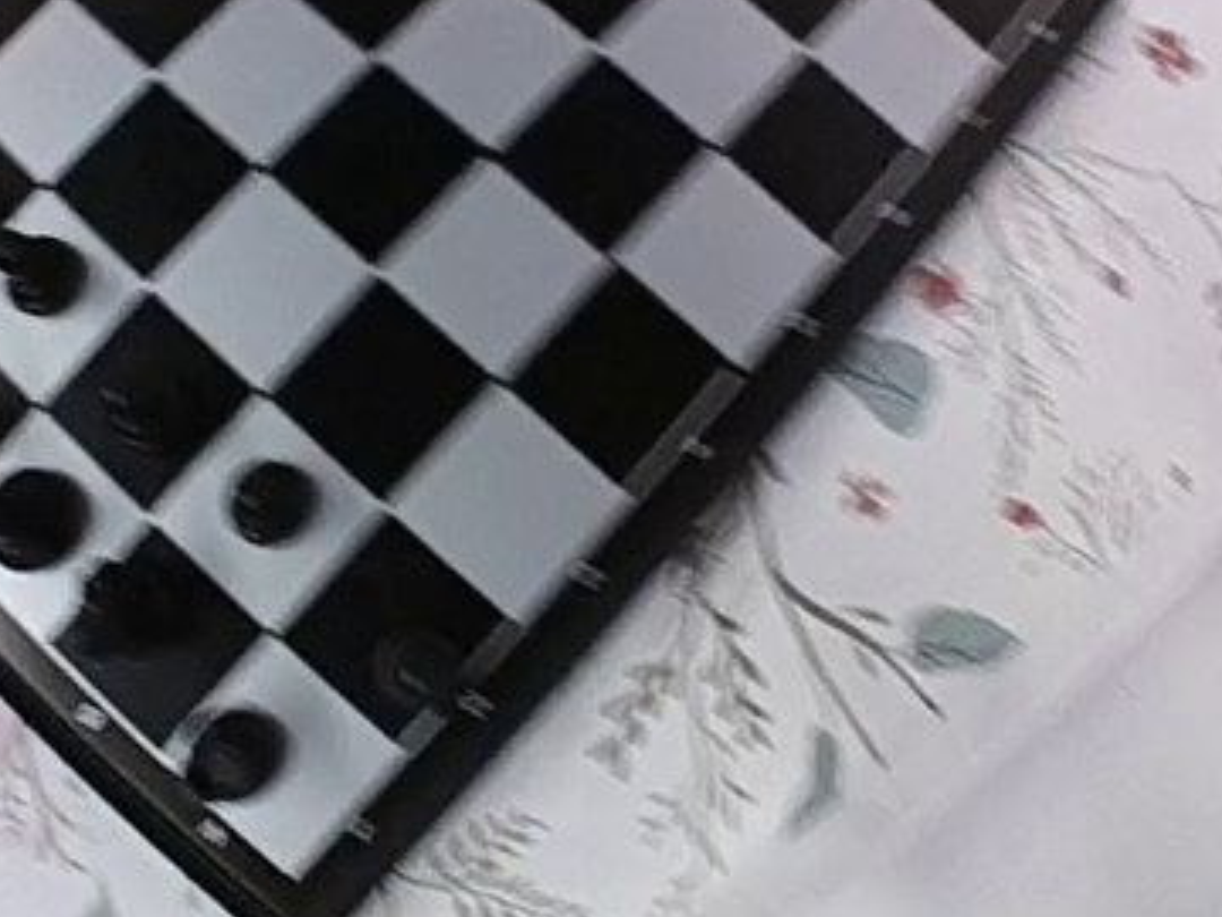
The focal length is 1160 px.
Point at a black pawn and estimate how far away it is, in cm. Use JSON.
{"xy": [276, 500], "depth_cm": 20.9}
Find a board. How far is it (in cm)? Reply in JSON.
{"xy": [487, 42], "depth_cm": 22.5}
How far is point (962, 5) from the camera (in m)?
0.24
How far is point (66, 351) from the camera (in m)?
0.21
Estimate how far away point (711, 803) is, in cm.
22.6
